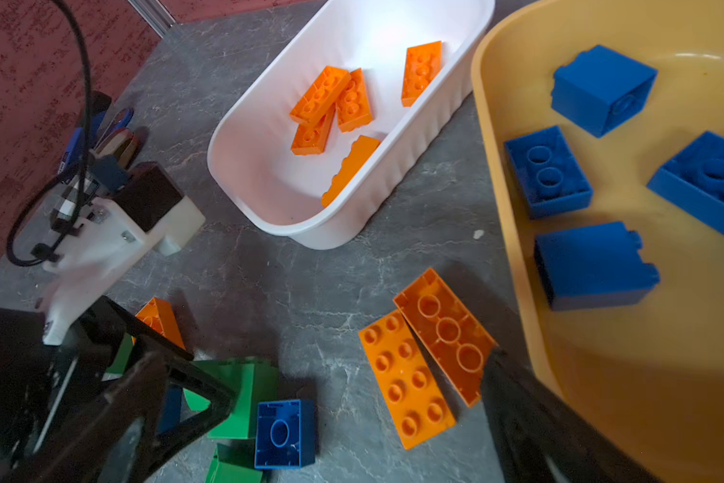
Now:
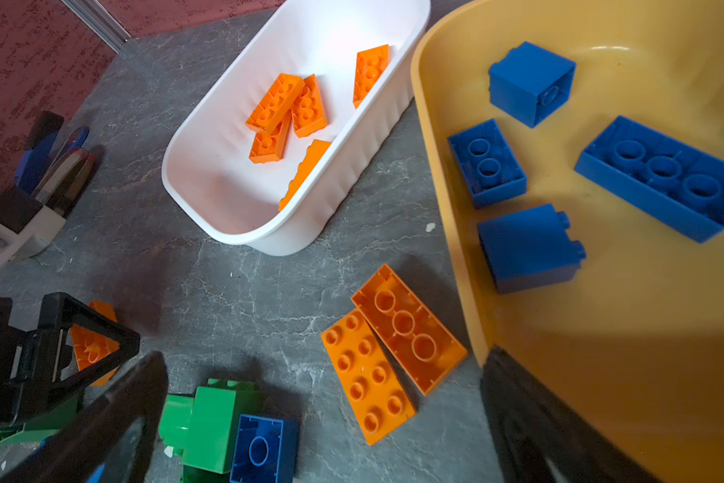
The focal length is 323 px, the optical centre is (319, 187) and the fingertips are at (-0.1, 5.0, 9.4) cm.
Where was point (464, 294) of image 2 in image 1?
[526, 313]
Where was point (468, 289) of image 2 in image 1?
[529, 305]
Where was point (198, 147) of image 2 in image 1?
[242, 137]
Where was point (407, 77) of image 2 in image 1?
[466, 77]
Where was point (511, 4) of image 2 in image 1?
[584, 4]
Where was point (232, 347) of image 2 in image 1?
[267, 335]
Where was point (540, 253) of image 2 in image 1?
[607, 272]
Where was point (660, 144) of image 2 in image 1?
out of view
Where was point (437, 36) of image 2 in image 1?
[500, 35]
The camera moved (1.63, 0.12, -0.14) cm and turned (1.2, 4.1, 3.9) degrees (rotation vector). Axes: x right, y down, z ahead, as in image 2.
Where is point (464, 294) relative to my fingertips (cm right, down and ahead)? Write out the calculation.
Match in image 1: (526, 313)
Lens distortion: small
Without the rotation = (526, 313) rotated by (-1.2, -4.1, -3.9) degrees = (504, 302)
Parallax in x = 504 - 464 = 40 px
Pixels from centre = 504 - 319 = 185 px
Depth = (focal length · move right - pixels from centre · move ahead) / parallax = (323 · 1.63 - 185 · (-0.14)) / 40 = (526.49 - (-25.9)) / 40 = 552.39 / 40 = 13.8 cm
Right of the camera ≈ 6.2 cm
Down from the camera ≈ 4.3 cm
Offset = (right, down, depth) - fingertips = (6.2, 4.3, 13.8) - (-0.1, 5.0, 9.4) = (6.3, -0.7, 4.4) cm
Would the fingertips close on that exact spot? no
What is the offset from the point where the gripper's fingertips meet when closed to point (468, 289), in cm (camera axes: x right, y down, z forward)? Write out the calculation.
Match in image 1: (529, 305)
Lens distortion: small
Without the rotation = (529, 305) rotated by (-1.2, -4.1, -3.9) degrees = (506, 294)
Parallax in x = 506 - 468 = 38 px
Pixels from centre = 506 - 319 = 187 px
Depth = (focal length · move right - pixels from centre · move ahead) / parallax = (323 · 1.63 - 187 · (-0.14)) / 38 = (526.49 - (-26.18)) / 38 = 552.67 / 38 = 14.5 cm
Right of the camera ≈ 6.7 cm
Down from the camera ≈ 4.3 cm
Offset = (right, down, depth) - fingertips = (6.7, 4.3, 14.5) - (-0.1, 5.0, 9.4) = (6.8, -0.7, 5.1) cm
Would the fingertips close on that exact spot? no
